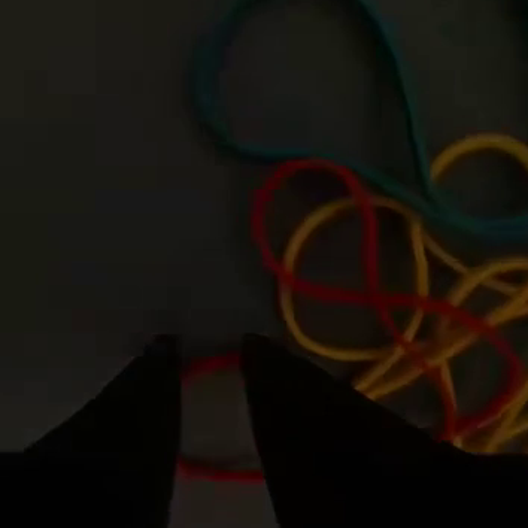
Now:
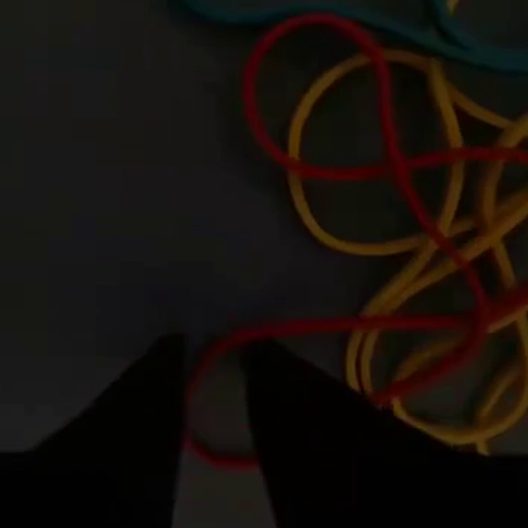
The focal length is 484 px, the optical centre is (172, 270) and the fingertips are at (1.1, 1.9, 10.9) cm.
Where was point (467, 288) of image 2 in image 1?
[430, 394]
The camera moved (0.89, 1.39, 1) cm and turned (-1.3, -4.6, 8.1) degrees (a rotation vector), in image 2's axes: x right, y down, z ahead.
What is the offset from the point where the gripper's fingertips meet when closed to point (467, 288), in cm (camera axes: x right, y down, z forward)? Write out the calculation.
In image 1: (430, 394)
Lens distortion: small
Corrected for the turn = (430, 394) rotated by (1.3, 4.6, -8.1) degrees = (496, 346)
Disparity in y = 346 - 288 = 58 px
Pixels from centre = 346 - 270 = 76 px
Depth = (focal length * move down - pixels from centre * move ahead) / disparity = (484 * 1.39 - 76 * 1) / 58 = (672.76 - 76) / 58 = 596.76 / 58 = 10.3 cm
Right of the camera = (x - centre x) * depth / focal length = (467 - 172) * 10.3 / 484 = 6.3 cm
Down from the camera = (y - centre y) * depth / focal length = (288 - 270) * 10.3 / 484 = 0.4 cm
Offset = (right, down, depth) - fingertips = (6.3, 0.4, 10.3) - (1.1, 1.9, 10.9) = (5.2, -1.5, -0.6) cm
Would closing now pinch that exact spot? no
